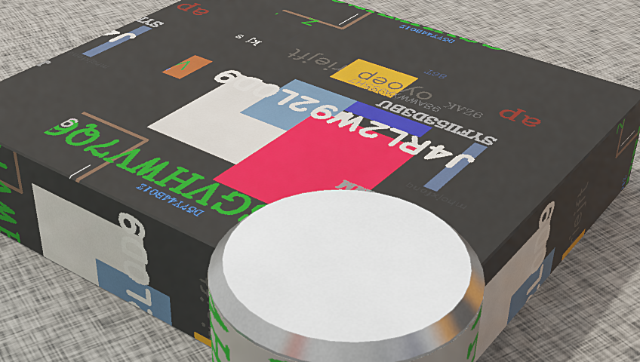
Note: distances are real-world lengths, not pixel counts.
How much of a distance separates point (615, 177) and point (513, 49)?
0.587 feet

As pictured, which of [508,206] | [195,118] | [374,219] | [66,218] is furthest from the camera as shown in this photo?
[195,118]

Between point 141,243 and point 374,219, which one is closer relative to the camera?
point 374,219

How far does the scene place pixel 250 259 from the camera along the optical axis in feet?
0.861

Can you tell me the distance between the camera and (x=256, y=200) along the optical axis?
1.273ft

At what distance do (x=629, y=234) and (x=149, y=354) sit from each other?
229mm

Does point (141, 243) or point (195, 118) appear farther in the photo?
point (195, 118)

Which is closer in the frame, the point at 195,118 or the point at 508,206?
the point at 508,206

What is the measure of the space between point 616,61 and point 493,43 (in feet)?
0.254

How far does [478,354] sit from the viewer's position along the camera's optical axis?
0.390 metres

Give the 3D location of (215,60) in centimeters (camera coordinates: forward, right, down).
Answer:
(49.1, -5.2, -6.0)

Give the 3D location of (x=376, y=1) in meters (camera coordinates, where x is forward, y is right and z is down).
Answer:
(0.693, 0.040, -0.125)

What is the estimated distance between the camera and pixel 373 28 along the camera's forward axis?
528mm

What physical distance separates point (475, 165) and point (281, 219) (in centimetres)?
15.6

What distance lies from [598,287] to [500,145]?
0.247ft

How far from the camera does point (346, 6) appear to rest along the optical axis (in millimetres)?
552

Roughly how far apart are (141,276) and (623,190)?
0.809 feet

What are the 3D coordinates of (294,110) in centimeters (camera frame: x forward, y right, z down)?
(45.0, -1.1, -3.2)

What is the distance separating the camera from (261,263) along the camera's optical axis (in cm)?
26.1

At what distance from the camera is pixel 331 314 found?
24.5 centimetres

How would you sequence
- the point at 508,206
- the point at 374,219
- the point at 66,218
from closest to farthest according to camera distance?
1. the point at 374,219
2. the point at 508,206
3. the point at 66,218

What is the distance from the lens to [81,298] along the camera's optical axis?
0.418 m

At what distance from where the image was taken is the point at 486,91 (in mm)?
470
